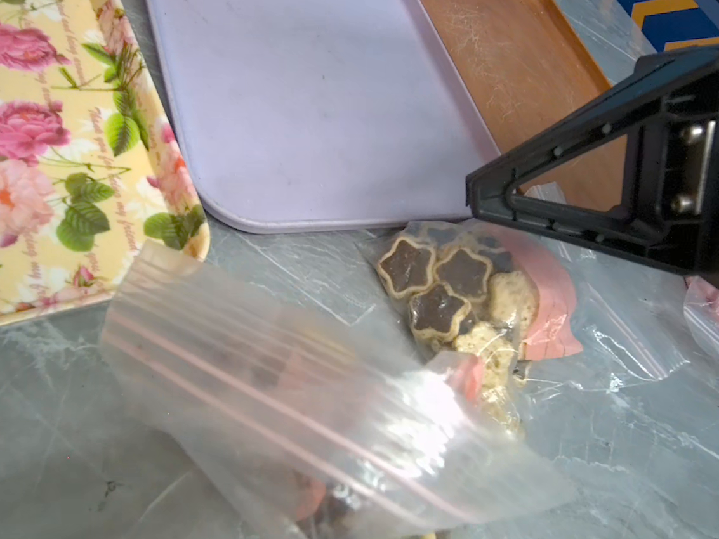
[request] If an object sitting exactly at the photo's centre swapped places with the brown tray at [525, 63], which way would that object move, left or right? Answer in JSON.
[reply] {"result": "right"}
[request] With x increasing rightward, is the step dx from the image centre to the brown tray at [525, 63] positive? Answer in JSON.
[reply] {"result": "yes"}
